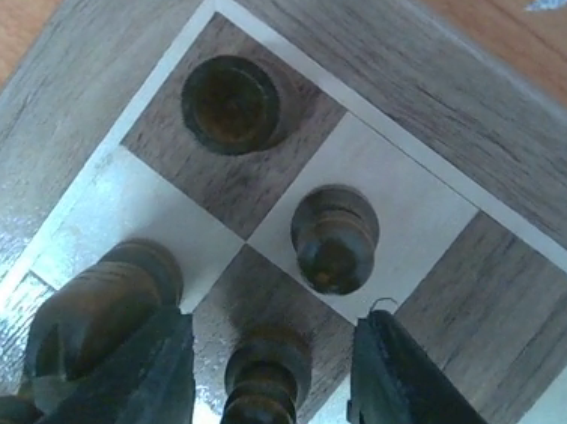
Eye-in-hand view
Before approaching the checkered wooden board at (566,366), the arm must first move 5.2cm to the right and 1.2cm down.
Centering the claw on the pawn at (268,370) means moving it 0.2cm to the left and 0.8cm down.
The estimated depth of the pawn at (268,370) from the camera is 10.1cm.
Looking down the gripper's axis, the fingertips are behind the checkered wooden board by 0.6cm.
